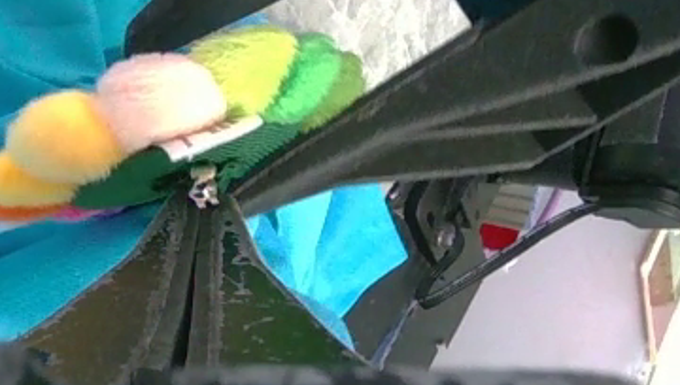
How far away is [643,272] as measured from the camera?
0.859 metres

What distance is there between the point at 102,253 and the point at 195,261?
3.99 inches

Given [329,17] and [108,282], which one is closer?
[108,282]

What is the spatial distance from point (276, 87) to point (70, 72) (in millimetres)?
141

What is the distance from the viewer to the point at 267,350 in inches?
3.15

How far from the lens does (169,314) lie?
0.290 feet

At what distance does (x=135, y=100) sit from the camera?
4.44 inches

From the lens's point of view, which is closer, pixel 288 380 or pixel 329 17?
pixel 288 380

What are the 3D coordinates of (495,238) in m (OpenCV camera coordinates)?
(0.100, 0.029, 0.559)

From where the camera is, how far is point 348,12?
15.61 inches

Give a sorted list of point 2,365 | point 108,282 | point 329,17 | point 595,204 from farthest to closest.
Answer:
1. point 595,204
2. point 329,17
3. point 108,282
4. point 2,365

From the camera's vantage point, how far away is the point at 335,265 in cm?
40.7

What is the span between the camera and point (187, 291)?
9.6 cm

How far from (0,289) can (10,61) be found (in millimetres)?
63

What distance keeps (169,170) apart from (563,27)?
0.221ft

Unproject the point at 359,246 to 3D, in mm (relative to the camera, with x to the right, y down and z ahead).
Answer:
(8, 26, 420)

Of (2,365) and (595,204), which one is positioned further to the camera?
(595,204)

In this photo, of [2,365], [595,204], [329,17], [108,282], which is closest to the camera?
[2,365]

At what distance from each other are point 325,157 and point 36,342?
3.01 inches

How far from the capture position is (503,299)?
0.595m

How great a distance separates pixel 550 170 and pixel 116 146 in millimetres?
397

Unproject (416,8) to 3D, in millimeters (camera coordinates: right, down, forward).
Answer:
(41, -101, 446)

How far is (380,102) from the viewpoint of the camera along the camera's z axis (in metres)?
0.144
